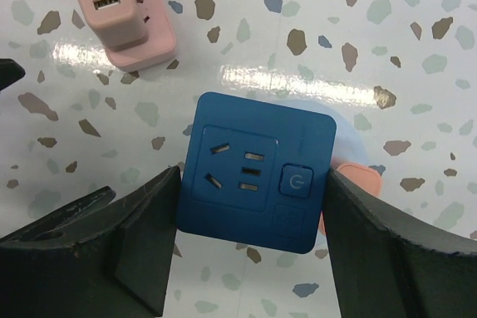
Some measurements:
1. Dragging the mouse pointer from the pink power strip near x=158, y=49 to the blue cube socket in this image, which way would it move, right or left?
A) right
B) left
A
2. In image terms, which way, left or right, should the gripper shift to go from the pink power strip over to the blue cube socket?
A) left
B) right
B
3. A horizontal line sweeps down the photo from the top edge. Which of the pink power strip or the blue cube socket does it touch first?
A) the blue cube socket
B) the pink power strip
B
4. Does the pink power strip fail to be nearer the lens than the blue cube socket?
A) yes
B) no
A
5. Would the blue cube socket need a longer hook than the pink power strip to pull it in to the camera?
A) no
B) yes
A
